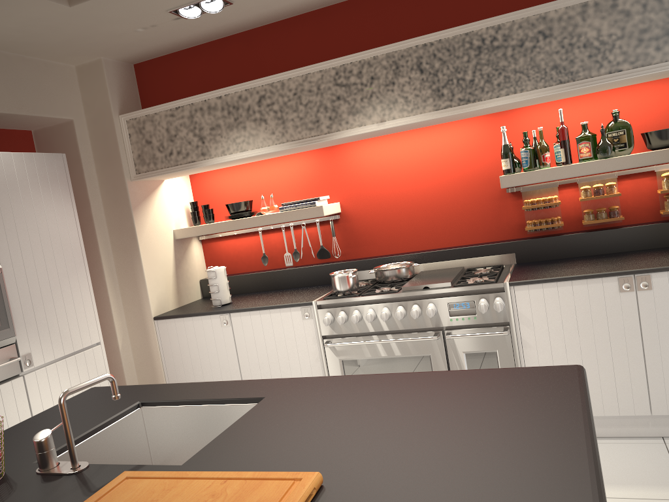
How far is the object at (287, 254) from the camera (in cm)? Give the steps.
Edge pixels: (282, 225), (287, 266)
Physical span ≈ 35.0 cm
Apparent span = √((287 − 282)² + (266 − 225)²) = 41 px
Focal length ≈ 580 px
Distance from the camera = focal length × physical span ÷ apparent span = 580 × 35.0 ÷ 41 = 495.1 cm
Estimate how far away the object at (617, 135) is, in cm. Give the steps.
Edge pixels: (615, 109), (624, 155)
Physical span ≈ 30.7 cm
Apparent span = √((624 − 615)² + (155 − 109)²) = 47 px
Distance from the camera = focal length × physical span ÷ apparent span = 580 × 30.7 ÷ 47 = 378.9 cm
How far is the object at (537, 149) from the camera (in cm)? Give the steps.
Edge pixels: (535, 130), (538, 168)
Physical span ≈ 26.9 cm
Apparent span = √((538 − 535)² + (168 − 130)²) = 38 px
Distance from the camera = focal length × physical span ÷ apparent span = 580 × 26.9 ÷ 38 = 410.6 cm
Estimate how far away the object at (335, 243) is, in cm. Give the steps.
Edge pixels: (333, 220), (336, 258)
Physical span ≈ 31.0 cm
Apparent span = √((336 − 333)² + (258 − 220)²) = 38 px
Distance from the camera = focal length × physical span ÷ apparent span = 580 × 31.0 ÷ 38 = 473.2 cm
